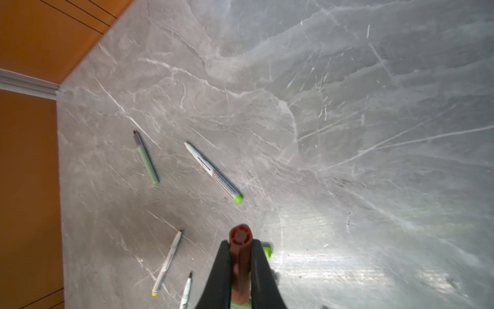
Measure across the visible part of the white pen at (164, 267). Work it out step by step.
Actual size ≈ 12.8 cm
Edge pixels: (153, 296), (180, 229)
Size in the image = √((180 − 153)² + (296 − 229)²) = 72 px
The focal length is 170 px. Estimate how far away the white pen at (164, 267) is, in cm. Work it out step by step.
Depth = focal length × actual size / size in the image = 170 × 12.8 / 72 = 30.2 cm
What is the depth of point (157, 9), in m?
0.340
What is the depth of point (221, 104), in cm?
25.7
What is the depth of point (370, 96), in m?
0.171
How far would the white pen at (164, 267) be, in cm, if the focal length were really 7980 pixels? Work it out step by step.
Depth = focal length × actual size / size in the image = 7980 × 12.8 / 72 = 1418.7 cm
